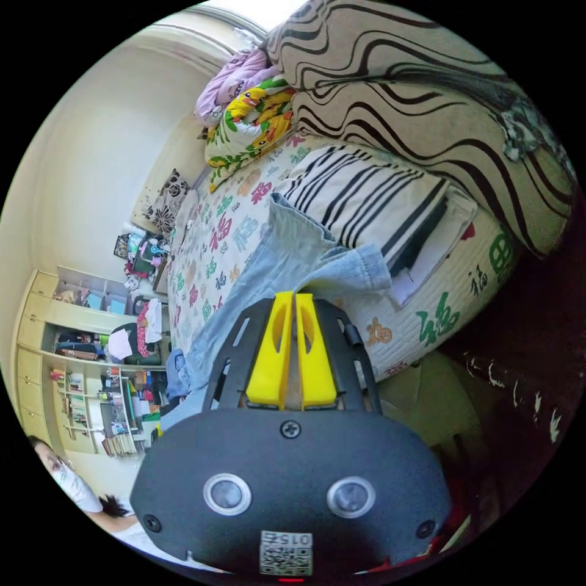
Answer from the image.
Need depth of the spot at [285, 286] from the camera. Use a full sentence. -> From where the picture was taken, the spot at [285, 286] is about 45.4 cm away.
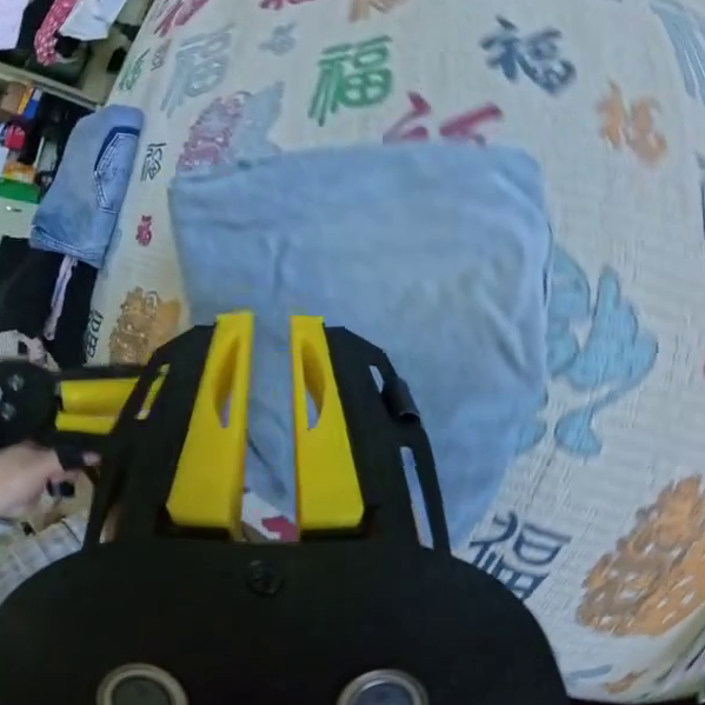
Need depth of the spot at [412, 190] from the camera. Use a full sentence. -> From where the picture was taken, the spot at [412, 190] is about 24.8 cm away.
